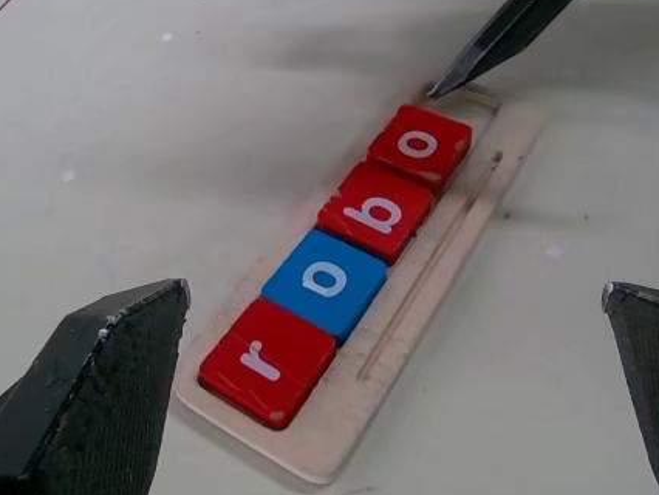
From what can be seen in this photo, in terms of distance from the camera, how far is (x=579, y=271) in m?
0.196

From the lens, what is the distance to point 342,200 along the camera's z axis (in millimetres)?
211

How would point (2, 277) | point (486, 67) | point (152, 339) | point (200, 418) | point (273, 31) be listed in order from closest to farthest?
point (152, 339)
point (200, 418)
point (2, 277)
point (486, 67)
point (273, 31)

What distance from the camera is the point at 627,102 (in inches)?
9.47

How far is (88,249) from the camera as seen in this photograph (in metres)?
0.211

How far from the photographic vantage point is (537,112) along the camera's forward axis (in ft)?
0.780

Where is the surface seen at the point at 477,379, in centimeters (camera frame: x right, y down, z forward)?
(4.3, 3.9, 17.6)

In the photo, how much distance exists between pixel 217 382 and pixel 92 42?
0.188 m

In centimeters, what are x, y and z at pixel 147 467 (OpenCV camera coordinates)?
(-2.5, 3.1, 8.5)

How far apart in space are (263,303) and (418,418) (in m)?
0.057

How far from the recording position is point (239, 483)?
16.2cm

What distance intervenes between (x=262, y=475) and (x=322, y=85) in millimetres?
159

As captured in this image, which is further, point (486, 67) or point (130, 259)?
point (486, 67)

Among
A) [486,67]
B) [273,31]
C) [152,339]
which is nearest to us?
[152,339]

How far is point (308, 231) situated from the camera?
202 millimetres

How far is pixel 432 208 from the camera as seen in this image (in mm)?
211

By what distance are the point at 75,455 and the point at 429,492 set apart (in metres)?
0.116

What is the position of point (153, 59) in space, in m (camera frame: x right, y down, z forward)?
(-0.078, -0.083, 0.272)

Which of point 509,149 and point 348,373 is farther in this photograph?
point 509,149

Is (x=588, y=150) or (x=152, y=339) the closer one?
(x=152, y=339)

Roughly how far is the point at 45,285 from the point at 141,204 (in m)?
0.043

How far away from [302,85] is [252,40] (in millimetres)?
39

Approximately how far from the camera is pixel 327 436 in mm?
167
